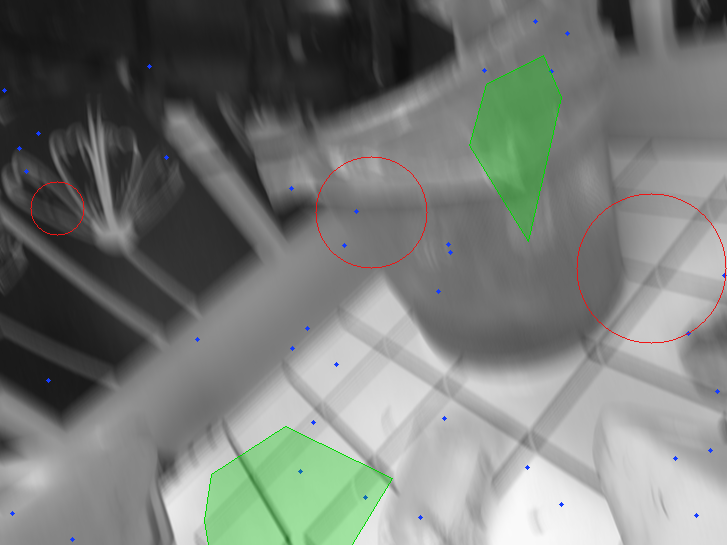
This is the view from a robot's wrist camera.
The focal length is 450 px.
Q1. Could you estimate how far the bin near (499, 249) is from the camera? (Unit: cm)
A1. 30.8 cm

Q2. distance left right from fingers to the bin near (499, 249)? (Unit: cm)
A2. 9.1 cm to the right

